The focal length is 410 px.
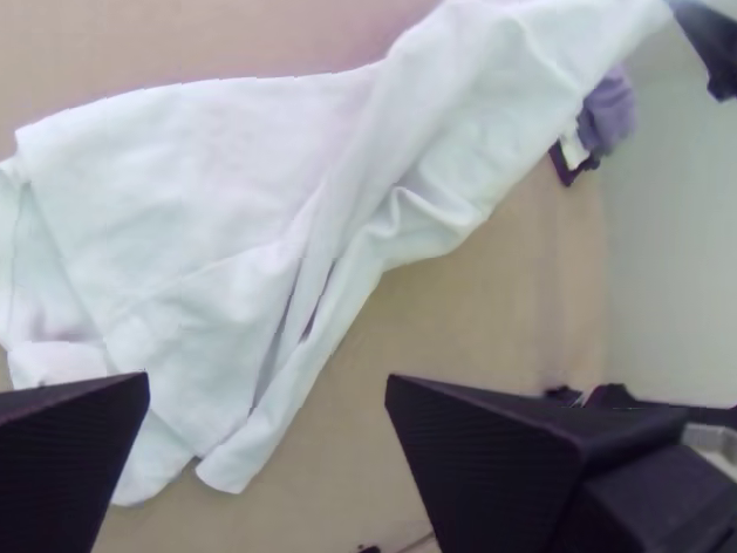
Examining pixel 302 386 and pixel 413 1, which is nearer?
pixel 302 386

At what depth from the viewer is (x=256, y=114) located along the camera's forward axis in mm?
269

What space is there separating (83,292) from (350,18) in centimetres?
33.7

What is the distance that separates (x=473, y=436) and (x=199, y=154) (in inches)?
9.63

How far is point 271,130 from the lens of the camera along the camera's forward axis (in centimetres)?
27.8

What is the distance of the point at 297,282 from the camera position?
0.892 ft

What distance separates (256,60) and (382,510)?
1.463 ft

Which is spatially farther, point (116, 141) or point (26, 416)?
point (116, 141)

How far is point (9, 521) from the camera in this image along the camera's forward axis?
34 millimetres

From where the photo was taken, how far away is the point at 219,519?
0.279 m

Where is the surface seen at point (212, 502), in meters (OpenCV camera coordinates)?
(-0.117, 0.186, 0.275)

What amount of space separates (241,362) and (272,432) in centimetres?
5.5

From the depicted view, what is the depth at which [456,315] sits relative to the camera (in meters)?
0.420

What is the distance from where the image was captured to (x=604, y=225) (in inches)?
26.71

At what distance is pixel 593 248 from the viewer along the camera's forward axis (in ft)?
2.114

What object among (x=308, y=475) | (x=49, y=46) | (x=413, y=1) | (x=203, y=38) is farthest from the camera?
(x=413, y=1)

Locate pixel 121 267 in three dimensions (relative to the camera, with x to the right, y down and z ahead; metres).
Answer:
(-0.159, -0.006, 0.227)

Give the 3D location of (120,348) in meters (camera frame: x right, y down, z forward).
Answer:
(-0.162, 0.049, 0.227)

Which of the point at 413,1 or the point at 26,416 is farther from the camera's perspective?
the point at 413,1

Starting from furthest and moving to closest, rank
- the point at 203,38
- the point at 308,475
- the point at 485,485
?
the point at 308,475 → the point at 203,38 → the point at 485,485

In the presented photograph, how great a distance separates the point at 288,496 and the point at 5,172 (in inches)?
13.42

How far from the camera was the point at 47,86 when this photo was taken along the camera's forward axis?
0.187m

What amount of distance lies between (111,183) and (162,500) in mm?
244
